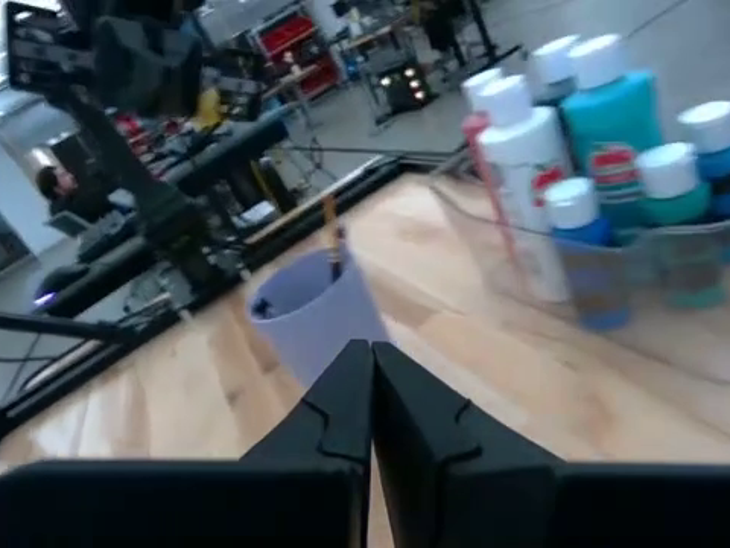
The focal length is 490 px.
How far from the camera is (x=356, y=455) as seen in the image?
6.0 cm

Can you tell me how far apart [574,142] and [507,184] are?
0.05m

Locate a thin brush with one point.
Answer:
(332, 229)

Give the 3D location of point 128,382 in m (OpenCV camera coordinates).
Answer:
(-0.310, 0.142, 0.617)

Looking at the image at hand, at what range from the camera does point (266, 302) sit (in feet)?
1.06

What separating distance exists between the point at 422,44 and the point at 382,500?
5.14 m

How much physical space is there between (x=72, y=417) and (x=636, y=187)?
0.66 metres

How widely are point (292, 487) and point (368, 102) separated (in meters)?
5.17

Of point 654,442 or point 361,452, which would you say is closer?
point 361,452

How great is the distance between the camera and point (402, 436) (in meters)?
0.08

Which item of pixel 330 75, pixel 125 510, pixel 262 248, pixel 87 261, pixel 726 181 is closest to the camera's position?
pixel 125 510

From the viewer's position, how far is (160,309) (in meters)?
0.74

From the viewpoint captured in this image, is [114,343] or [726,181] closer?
[726,181]

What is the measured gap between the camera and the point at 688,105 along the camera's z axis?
2.51 meters

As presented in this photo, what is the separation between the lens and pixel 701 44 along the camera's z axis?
3.05 m

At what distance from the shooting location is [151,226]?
2.163ft

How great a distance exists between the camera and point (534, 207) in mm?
343

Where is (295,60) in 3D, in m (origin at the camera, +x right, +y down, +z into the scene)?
(-0.687, -2.100, 4.803)
